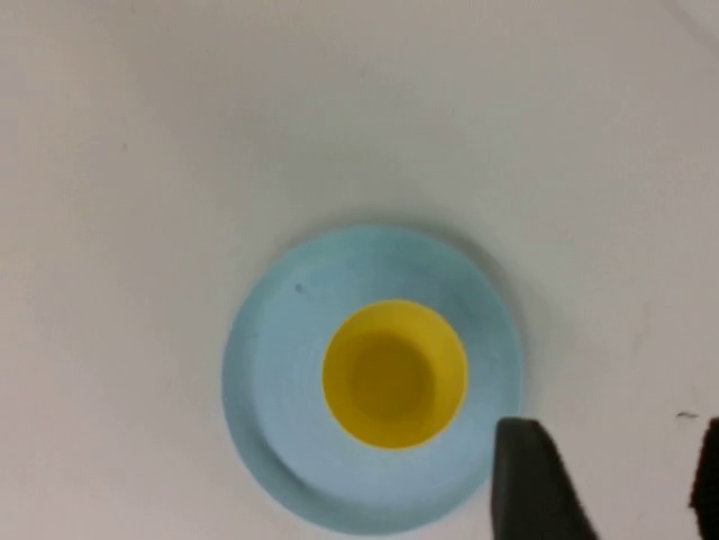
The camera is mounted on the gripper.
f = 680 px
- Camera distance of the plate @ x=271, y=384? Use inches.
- Approximately 16.9 inches.
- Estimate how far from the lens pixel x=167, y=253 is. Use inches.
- Approximately 17.4 inches.
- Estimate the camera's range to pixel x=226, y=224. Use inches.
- Approximately 17.5 inches.
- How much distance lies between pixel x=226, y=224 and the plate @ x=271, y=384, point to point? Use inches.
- Approximately 4.3 inches.
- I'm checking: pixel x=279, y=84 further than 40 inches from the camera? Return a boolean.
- False
